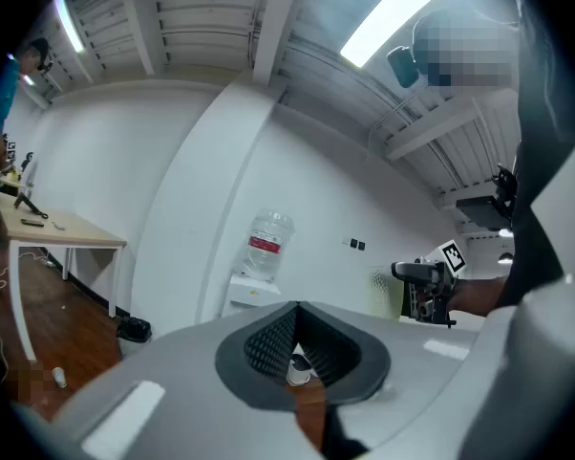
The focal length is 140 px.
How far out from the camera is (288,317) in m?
0.089

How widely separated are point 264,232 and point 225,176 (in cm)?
49.5

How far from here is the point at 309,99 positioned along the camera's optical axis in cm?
155.9

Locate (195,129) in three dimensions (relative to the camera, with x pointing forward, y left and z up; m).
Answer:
(0.886, 0.722, 0.785)

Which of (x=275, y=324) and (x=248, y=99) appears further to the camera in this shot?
(x=248, y=99)

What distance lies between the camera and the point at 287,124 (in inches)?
56.22

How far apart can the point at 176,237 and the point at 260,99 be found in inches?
54.49

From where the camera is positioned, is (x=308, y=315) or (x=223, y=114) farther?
(x=223, y=114)

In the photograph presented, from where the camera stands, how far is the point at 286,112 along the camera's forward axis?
144.6 centimetres

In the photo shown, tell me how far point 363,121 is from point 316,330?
2.582 m

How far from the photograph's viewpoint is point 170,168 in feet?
2.678

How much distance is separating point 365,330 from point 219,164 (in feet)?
3.735

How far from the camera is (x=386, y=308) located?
0.793 ft

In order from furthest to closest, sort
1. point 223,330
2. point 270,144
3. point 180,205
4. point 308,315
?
point 270,144, point 180,205, point 308,315, point 223,330

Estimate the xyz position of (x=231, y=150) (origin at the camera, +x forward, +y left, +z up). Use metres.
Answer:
(0.962, 0.417, 0.592)

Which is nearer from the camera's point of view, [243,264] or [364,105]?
[243,264]

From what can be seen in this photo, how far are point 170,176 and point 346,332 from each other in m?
1.209

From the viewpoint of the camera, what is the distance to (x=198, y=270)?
83.0 cm

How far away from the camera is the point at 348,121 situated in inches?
67.14

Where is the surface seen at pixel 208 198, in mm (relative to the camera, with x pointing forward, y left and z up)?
(890, 528, 212)

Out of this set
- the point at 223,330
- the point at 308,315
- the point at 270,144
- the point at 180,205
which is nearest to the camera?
the point at 223,330

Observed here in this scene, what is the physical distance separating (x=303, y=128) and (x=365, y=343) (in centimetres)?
190.6

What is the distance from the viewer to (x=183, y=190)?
2.755ft
